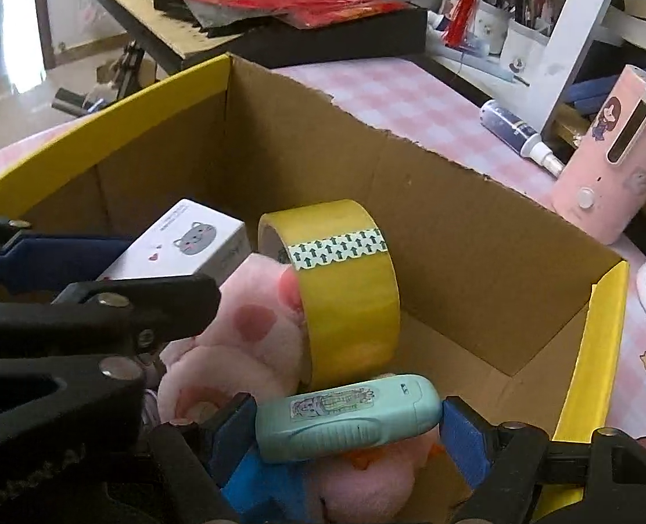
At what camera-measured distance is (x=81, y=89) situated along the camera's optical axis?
184.5cm

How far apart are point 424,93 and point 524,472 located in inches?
19.64

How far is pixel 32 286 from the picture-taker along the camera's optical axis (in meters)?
0.107

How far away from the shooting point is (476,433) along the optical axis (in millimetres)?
97

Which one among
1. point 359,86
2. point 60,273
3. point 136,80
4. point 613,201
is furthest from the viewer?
point 136,80

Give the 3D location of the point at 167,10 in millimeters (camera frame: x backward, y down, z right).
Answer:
(-536, -377, -233)

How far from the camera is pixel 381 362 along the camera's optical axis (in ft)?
0.681

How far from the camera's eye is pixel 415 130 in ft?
1.408

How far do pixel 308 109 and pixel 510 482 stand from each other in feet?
0.660

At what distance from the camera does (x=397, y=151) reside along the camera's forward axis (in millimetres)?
205

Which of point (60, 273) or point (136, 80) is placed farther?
point (136, 80)

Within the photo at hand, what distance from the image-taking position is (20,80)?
6.168ft

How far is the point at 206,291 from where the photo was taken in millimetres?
122

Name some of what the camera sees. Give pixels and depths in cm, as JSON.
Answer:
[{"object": "yellow tape roll", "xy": [347, 288], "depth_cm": 18.3}, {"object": "pink plush toy", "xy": [246, 346], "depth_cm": 16.9}]

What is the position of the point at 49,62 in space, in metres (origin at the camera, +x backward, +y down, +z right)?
(-1.949, -1.188, -1.579)

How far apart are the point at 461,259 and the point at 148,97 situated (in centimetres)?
18.1

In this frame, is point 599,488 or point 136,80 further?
point 136,80

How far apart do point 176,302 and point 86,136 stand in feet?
0.381
